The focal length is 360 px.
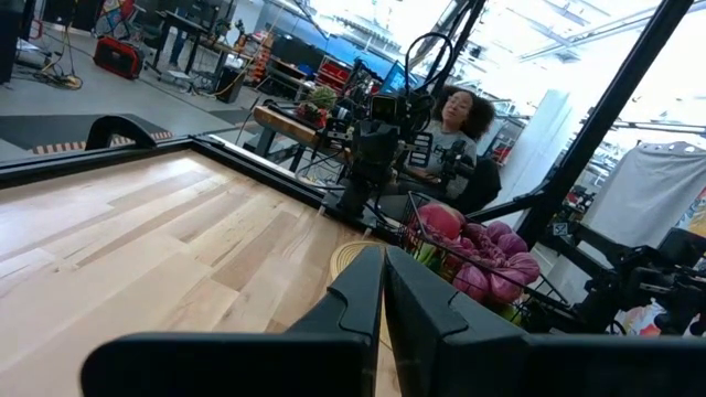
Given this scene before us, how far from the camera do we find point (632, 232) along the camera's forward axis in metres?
2.552

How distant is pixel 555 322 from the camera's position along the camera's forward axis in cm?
77.6

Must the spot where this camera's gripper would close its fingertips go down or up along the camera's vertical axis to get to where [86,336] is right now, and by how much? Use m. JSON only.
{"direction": "down", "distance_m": 0.085}

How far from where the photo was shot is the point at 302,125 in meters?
1.827

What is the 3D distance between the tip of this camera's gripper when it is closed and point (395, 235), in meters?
0.652

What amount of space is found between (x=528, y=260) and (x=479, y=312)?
551mm

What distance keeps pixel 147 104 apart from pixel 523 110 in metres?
4.755

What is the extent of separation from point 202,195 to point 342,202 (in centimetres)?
28.7

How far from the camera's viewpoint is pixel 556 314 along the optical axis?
77.6 cm

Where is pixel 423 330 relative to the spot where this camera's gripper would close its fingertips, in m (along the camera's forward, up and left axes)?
(-0.043, -0.005, -0.003)

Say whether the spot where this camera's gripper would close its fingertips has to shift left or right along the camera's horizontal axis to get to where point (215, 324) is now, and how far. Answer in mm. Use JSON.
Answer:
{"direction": "left", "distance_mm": 144}

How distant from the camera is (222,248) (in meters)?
0.464

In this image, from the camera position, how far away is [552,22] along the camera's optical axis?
13.785ft

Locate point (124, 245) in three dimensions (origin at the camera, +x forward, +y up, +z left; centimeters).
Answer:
(38.6, -4.8, 25.2)

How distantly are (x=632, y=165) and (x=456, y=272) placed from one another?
3041mm

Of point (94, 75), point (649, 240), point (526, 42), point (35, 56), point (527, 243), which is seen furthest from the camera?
point (526, 42)

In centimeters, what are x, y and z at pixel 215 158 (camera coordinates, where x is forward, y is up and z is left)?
(75.5, 9.1, 29.6)

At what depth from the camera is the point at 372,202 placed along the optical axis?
79.3cm

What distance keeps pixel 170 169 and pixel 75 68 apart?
178.16 inches

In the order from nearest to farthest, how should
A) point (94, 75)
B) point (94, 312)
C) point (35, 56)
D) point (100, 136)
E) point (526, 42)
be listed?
1. point (94, 312)
2. point (100, 136)
3. point (35, 56)
4. point (94, 75)
5. point (526, 42)

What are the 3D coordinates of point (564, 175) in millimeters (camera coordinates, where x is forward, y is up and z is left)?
(701, 50, -413)

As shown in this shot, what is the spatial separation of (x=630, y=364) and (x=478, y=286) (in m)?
0.491

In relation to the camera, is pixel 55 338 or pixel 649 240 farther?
pixel 649 240

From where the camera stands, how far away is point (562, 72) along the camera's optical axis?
15.165 ft

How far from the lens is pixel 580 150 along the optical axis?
27.03 inches

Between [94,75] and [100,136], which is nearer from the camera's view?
[100,136]

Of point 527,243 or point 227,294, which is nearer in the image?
point 227,294
